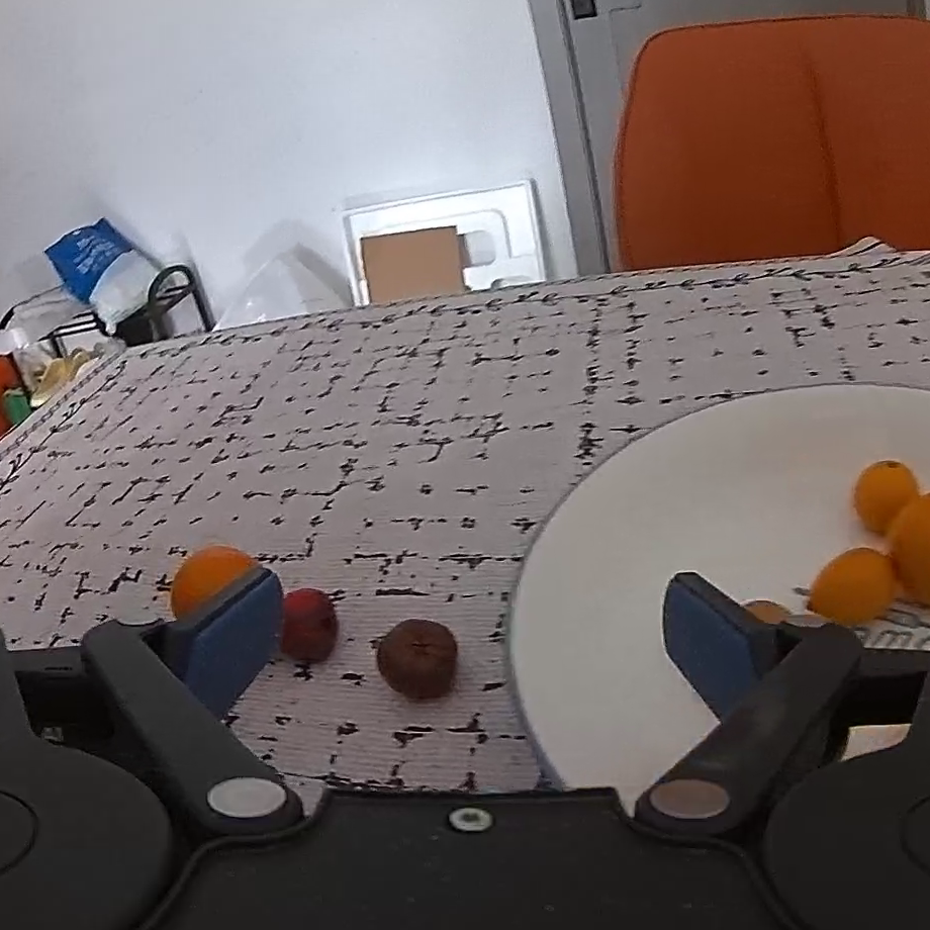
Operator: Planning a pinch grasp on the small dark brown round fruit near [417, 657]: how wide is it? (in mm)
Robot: 25mm
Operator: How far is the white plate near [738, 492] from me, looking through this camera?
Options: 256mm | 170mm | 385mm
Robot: 256mm
